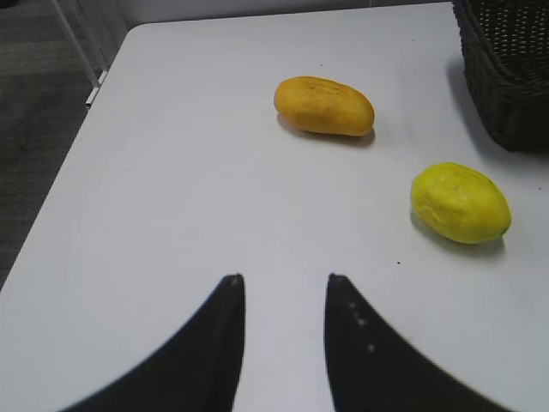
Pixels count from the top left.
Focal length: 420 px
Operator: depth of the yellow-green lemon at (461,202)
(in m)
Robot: Approximately 0.325 meters.
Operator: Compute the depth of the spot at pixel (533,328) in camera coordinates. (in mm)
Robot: Somewhere near 315 millimeters.
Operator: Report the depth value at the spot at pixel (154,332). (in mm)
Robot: About 330 millimeters.
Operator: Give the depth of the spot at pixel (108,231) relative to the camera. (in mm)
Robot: I'd say 394 millimeters.
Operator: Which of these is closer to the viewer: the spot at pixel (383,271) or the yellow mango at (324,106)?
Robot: It's the spot at pixel (383,271).
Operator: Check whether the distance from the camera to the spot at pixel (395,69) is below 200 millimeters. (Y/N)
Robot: N.
